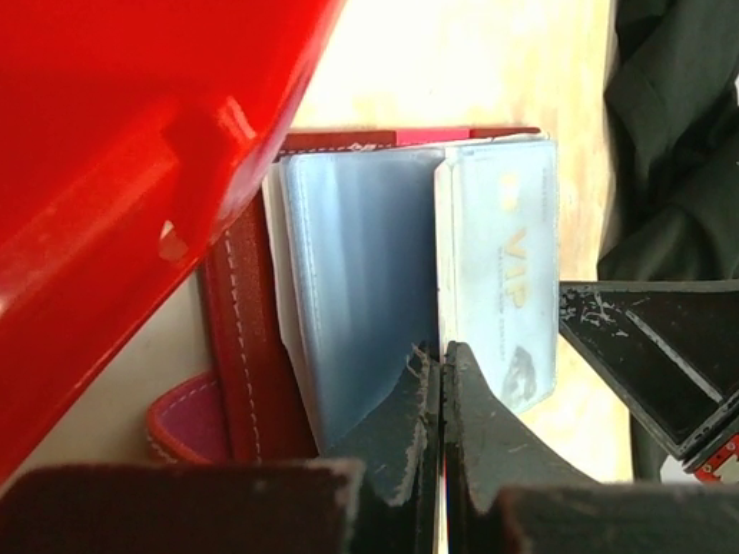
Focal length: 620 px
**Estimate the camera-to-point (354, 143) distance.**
Approx. 5.8 inches.

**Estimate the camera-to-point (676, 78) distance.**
Approx. 12.4 inches.

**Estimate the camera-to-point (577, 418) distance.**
Approx. 12.1 inches.

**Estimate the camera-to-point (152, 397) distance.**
Approx. 4.3 inches.

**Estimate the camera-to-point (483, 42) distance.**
Approx. 7.9 inches.

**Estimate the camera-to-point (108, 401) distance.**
Approx. 4.0 inches.

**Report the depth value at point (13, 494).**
Approx. 1.4 inches.

